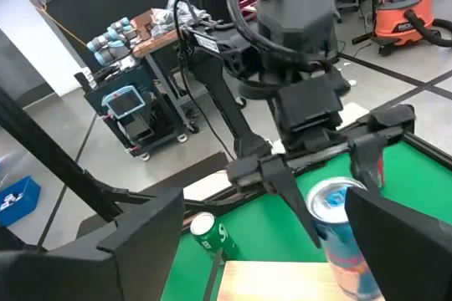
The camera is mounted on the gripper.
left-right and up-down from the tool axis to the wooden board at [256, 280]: right by 1 inch and down by 11 inches
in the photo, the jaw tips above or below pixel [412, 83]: below
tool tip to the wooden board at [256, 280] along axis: 8 inches
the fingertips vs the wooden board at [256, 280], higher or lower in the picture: higher
